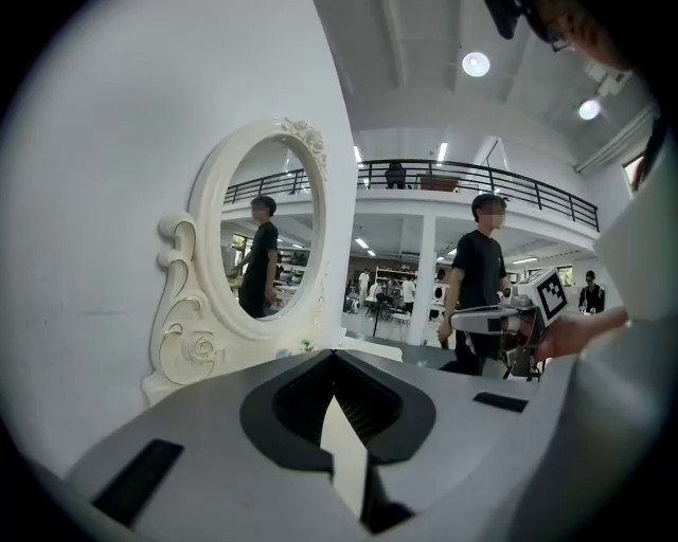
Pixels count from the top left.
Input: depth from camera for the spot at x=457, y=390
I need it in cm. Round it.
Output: About 4cm.
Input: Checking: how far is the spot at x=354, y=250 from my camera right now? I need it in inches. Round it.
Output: About 202in.
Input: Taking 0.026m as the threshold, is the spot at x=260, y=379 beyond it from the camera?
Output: Yes.
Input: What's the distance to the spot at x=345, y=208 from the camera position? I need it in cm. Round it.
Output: About 100cm.
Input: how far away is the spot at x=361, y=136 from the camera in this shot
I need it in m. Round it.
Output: About 3.75m.
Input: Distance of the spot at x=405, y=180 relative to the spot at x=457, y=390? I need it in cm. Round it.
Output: About 404cm.
